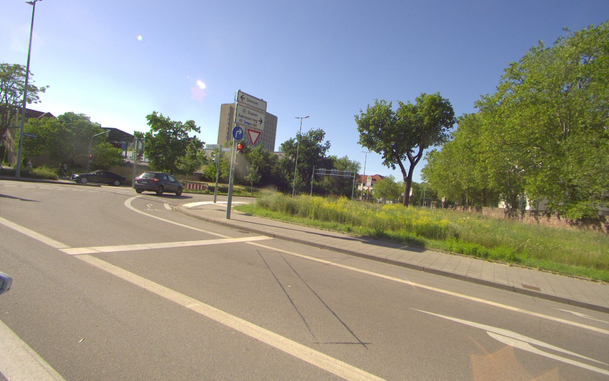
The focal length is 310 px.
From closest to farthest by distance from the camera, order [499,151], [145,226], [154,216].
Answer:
[145,226]
[154,216]
[499,151]

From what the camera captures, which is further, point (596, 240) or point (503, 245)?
point (596, 240)

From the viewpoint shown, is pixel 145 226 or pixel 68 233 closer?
pixel 68 233

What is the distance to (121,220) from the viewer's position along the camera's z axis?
403 inches

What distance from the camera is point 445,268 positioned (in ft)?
27.4

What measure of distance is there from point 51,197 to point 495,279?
17.5 m

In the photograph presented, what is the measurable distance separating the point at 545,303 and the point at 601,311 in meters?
1.04

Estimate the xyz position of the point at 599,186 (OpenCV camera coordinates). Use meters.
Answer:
(24.65, -1.02, 26.33)

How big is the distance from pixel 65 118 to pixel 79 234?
43438 millimetres

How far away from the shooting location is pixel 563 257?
421 inches

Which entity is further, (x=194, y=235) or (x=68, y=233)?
(x=194, y=235)

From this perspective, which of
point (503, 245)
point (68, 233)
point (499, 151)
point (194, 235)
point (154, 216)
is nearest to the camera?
point (68, 233)

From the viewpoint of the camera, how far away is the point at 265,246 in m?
8.95

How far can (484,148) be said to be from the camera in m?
34.8

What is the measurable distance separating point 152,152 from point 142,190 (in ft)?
114

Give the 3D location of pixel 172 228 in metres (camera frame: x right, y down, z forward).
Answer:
(-4.28, 0.91, 10.04)

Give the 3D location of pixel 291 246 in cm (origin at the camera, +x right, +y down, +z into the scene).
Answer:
(-45, 140, 962)

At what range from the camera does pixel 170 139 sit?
183 ft

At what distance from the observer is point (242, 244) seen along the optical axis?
879 centimetres

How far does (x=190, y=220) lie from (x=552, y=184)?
106ft

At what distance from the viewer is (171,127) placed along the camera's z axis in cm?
5596

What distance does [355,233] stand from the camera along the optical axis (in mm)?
12533

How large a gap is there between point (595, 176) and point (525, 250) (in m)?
20.9
